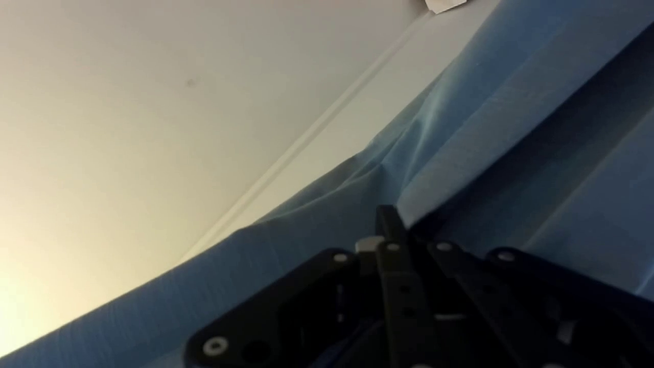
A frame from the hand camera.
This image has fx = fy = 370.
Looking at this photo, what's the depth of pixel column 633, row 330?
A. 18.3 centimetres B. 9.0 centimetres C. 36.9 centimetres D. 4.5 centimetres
B.

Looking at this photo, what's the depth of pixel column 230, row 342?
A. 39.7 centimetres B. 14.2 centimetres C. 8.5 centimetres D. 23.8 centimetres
C.

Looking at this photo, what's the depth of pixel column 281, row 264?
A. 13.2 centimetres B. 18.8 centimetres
B.

